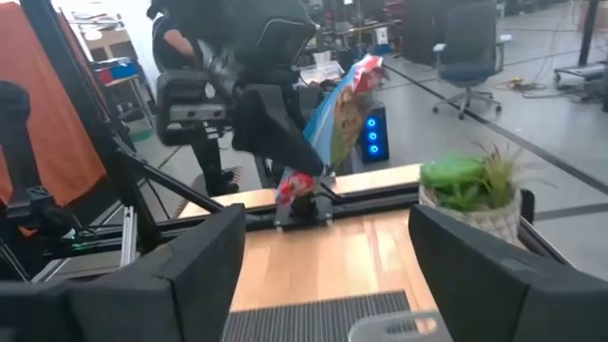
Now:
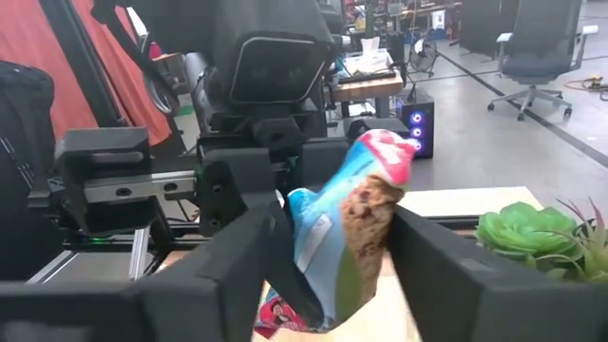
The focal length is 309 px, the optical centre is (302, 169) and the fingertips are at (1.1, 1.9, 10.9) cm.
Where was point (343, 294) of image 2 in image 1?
[334, 149]
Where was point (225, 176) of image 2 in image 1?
[256, 100]
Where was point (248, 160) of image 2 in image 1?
[270, 90]
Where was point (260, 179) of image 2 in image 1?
[277, 102]
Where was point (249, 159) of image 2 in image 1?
[270, 89]
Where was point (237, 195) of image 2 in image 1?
[264, 112]
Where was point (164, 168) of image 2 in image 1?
[211, 102]
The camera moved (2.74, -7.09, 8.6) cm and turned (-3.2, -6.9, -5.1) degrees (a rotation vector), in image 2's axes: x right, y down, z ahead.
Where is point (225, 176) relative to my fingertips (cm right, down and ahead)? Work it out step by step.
Same point in image 1: (256, 100)
Lens distortion: small
With the camera's turn undone = (256, 100) rotated by (3.2, 6.9, 5.1) degrees = (300, 80)
Disparity in y = 80 - 176 = -96 px
Pixels from centre = 80 - 169 = -89 px
Depth = (focal length * move down - pixels from centre * move ahead) / disparity = (309 * (-7.09) - (-89) * 8.6) / (-96) = (-2190.81 - (-765.4)) / (-96) = -1425.41 / (-96) = 14.8 cm
Right of the camera = (x - centre x) * depth / focal length = (225 - 302) * 14.8 / 309 = -3.7 cm
Down from the camera = (y - centre y) * depth / focal length = (176 - 169) * 14.8 / 309 = 0.3 cm
Offset = (right, down, depth) - fingertips = (-3.7, 0.3, 14.8) - (1.1, 1.9, 10.9) = (-4.8, -1.6, 3.9) cm
If I closed now, would that point be between the fingertips? no
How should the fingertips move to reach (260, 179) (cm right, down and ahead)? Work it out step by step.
Same point in image 1: (277, 102)
Lens distortion: small
With the camera's turn undone = (277, 102) rotated by (3.2, 6.9, 5.1) degrees = (321, 83)
Disparity in y = 83 - 179 = -96 px
Pixels from centre = 83 - 169 = -86 px
Depth = (focal length * move down - pixels from centre * move ahead) / disparity = (309 * (-7.09) - (-86) * 8.6) / (-96) = (-2190.81 - (-739.6)) / (-96) = -1451.21 / (-96) = 15.1 cm
Right of the camera = (x - centre x) * depth / focal length = (260 - 302) * 15.1 / 309 = -2.1 cm
Down from the camera = (y - centre y) * depth / focal length = (179 - 169) * 15.1 / 309 = 0.5 cm
Offset = (right, down, depth) - fingertips = (-2.1, 0.5, 15.1) - (1.1, 1.9, 10.9) = (-3.2, -1.4, 4.2) cm
If I closed now, would that point be between the fingertips? no
